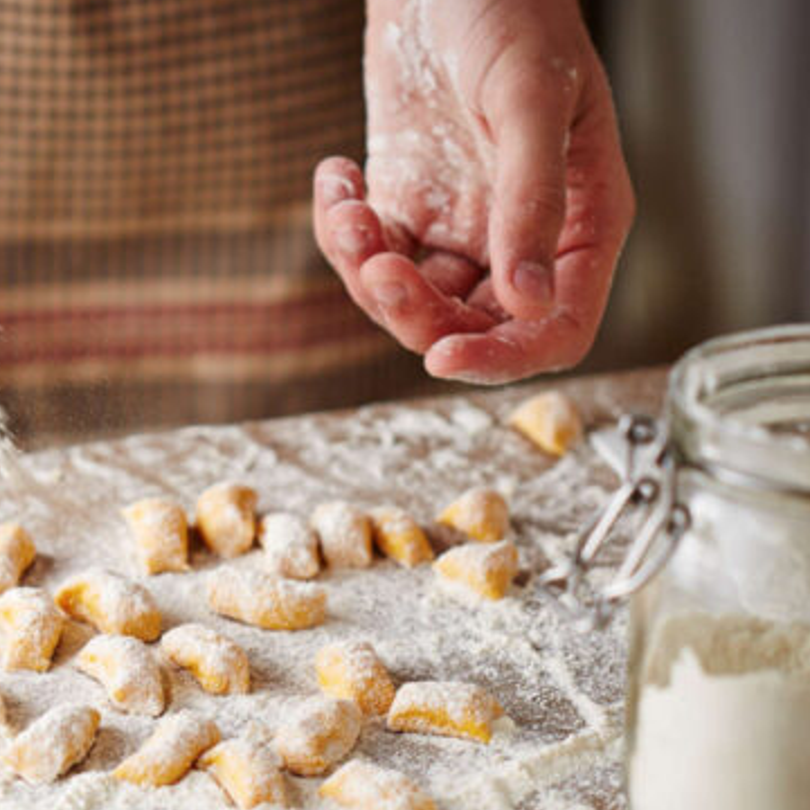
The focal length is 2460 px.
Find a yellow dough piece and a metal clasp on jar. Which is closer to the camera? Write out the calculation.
Yellow dough piece: at (448, 712), depth ≈ 67.5 cm
Metal clasp on jar: at (649, 534), depth ≈ 57.1 cm
Comparison: 57.1 < 67.5
Closer: metal clasp on jar
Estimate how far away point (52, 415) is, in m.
0.80
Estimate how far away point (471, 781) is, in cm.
65.7
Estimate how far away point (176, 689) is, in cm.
70.5
